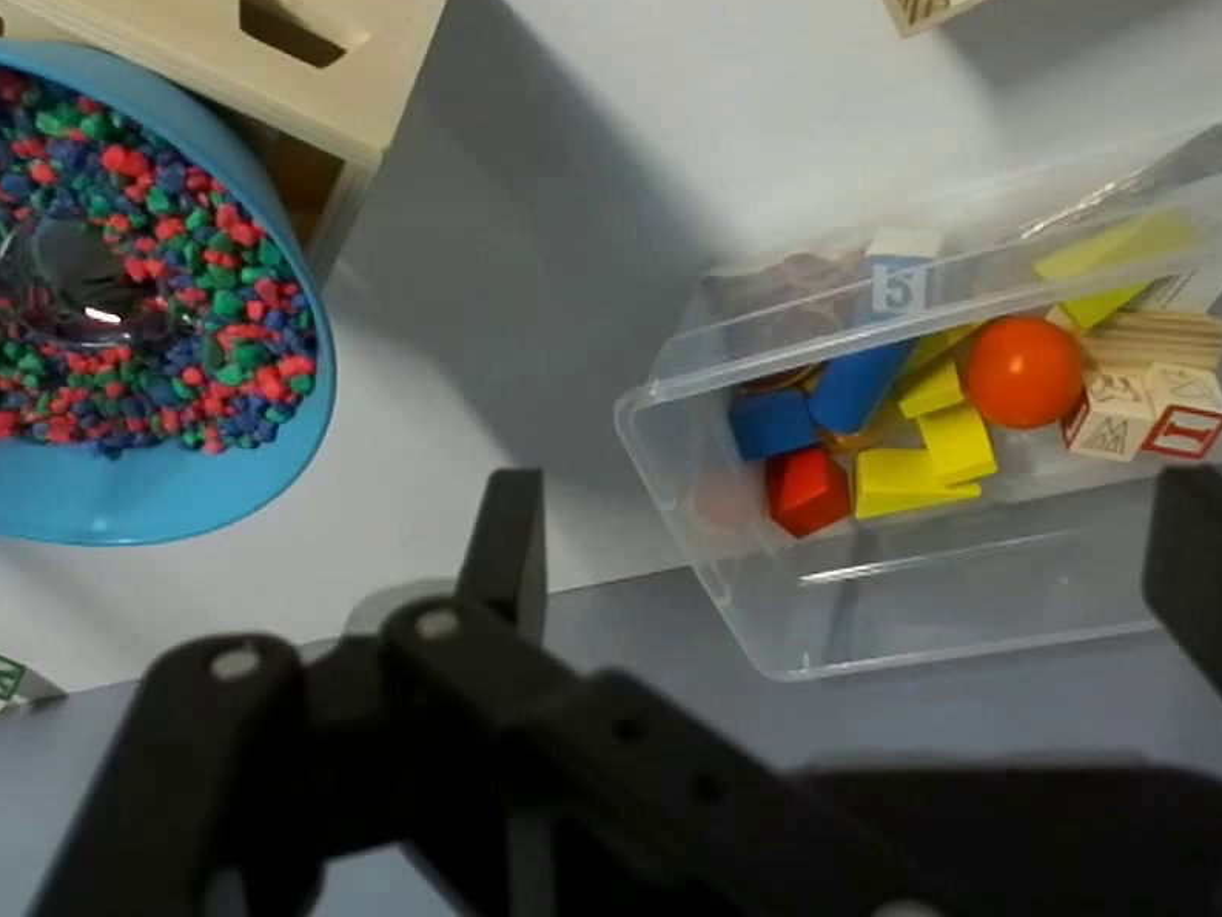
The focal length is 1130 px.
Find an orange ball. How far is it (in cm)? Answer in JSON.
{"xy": [1025, 373], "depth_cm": 50.1}
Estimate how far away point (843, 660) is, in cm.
55.4
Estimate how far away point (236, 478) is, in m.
0.37
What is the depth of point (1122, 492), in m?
0.60
